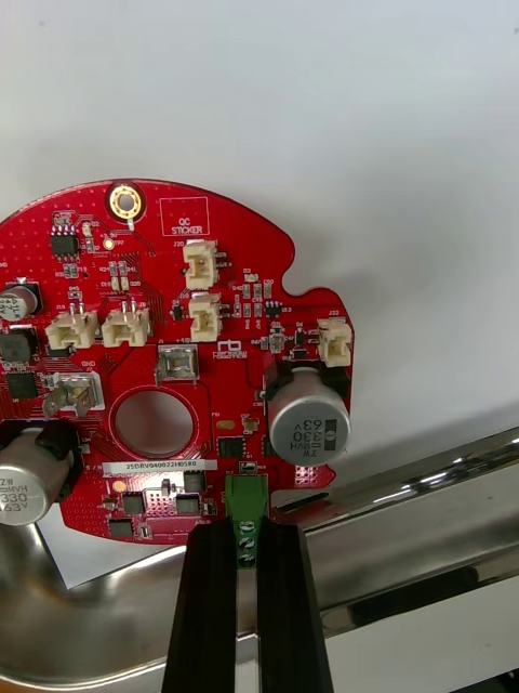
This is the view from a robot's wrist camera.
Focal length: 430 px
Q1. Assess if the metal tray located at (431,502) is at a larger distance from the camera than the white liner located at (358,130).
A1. Yes.

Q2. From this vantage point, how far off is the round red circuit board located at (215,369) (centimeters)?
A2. ~10.6 centimetres.

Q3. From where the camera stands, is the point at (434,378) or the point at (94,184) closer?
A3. The point at (94,184).

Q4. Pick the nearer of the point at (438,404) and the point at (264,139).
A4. The point at (264,139).

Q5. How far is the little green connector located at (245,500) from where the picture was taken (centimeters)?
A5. ~11.0 centimetres.

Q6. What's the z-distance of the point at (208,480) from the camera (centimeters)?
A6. ~11.7 centimetres.

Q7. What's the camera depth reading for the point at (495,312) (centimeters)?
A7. ~12.5 centimetres.

